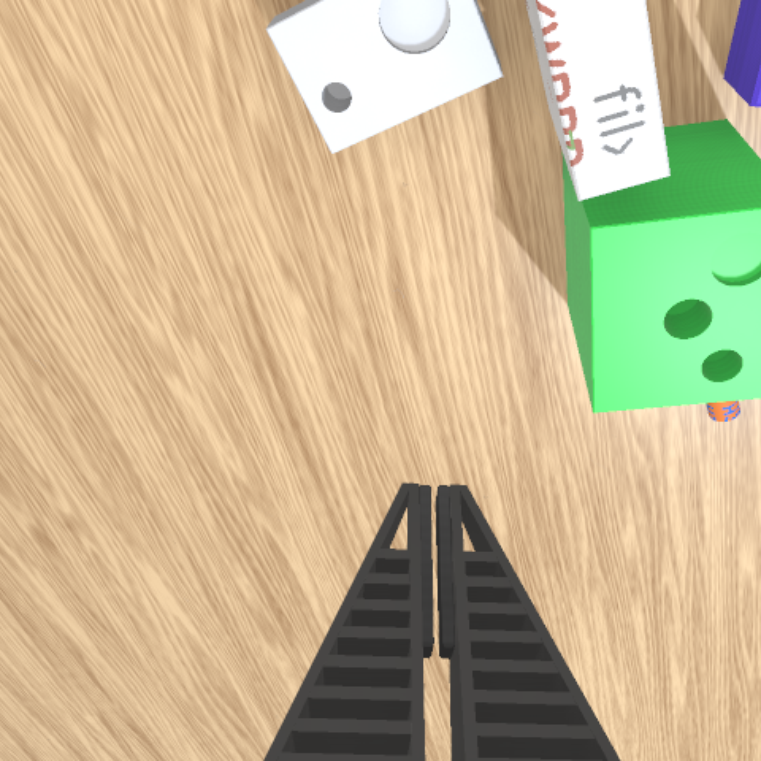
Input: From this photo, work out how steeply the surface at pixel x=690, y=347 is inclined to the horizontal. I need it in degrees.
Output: 1
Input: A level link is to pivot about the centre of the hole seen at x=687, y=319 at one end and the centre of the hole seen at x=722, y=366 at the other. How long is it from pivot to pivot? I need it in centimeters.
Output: 2.5
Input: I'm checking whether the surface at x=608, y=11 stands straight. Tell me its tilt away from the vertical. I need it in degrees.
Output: 90
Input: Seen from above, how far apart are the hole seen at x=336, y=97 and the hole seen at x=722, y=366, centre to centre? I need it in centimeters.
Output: 15.8
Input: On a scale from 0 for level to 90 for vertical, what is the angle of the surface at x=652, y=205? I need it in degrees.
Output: 90
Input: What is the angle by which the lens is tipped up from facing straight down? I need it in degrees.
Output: 36
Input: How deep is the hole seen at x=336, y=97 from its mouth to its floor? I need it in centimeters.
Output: 1.6
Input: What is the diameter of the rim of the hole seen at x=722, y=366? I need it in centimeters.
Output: 1.4
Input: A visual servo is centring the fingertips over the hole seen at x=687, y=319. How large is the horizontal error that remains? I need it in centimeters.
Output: 10.4
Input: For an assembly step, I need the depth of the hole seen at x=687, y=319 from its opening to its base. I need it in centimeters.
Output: 1.6
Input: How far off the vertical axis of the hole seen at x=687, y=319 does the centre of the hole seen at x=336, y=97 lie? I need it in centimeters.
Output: 13.5
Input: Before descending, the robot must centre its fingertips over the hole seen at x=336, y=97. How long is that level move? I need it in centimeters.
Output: 3.8
